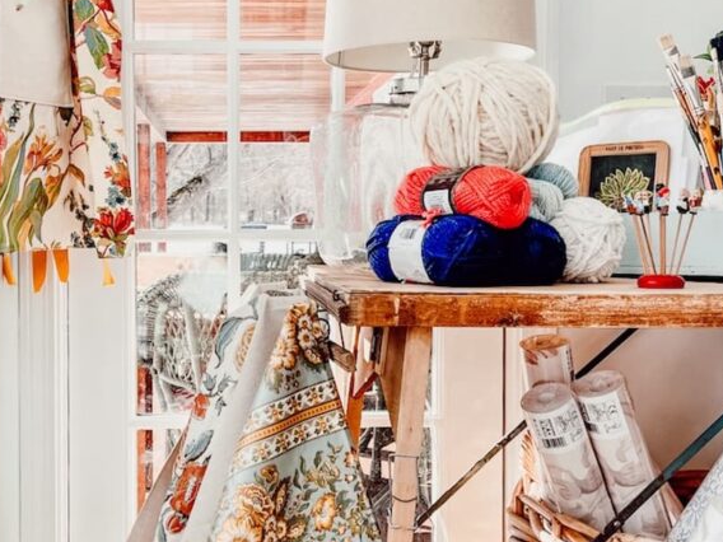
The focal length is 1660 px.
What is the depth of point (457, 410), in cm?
305.1
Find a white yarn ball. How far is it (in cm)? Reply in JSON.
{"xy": [485, 115], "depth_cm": 221.7}
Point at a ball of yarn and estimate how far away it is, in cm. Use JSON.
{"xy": [466, 253], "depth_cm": 210.5}
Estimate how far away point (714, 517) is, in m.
2.311
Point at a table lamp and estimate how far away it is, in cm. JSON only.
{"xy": [414, 22], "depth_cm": 251.2}
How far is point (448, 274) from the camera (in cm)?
212.4
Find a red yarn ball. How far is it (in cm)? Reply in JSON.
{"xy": [470, 194], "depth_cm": 210.7}
